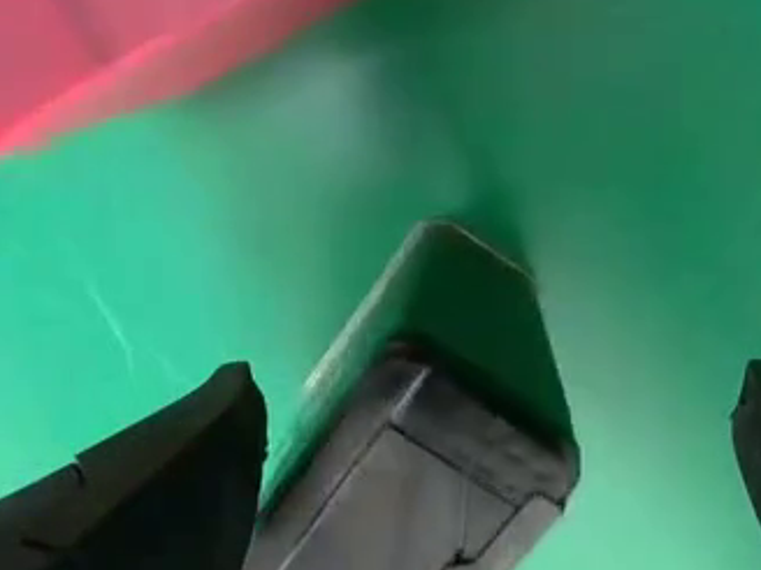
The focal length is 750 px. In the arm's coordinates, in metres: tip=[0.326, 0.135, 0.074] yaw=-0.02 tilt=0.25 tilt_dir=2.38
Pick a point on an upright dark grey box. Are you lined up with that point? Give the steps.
Upright dark grey box: pixel (411, 476)
Spot straight below the gripper: (498, 404)
Offset right in the picture ≈ -0.010 m
Offset up in the picture ≈ -0.005 m
Picture right, in the arm's axes = (cos(yaw), sin(yaw)) = (cos(-0.02), sin(-0.02)) = (1.000, -0.020)
Picture up, in the arm's axes = (-sin(yaw), cos(yaw)) = (0.020, 1.000)
Move = offset right · picture right + offset up · picture up = -0.010 · (1.000, -0.020) + (-0.005) · (0.020, 1.000) = (-0.010, -0.005) m
New position = tip + move = (0.326, 0.135) + (-0.010, -0.005) = (0.316, 0.130) m
Distance to move = √((-0.010)² + (-0.005)²) = 0.011 m
Lined up (within 0.02 m)? 0.011 < 0.02, so yes
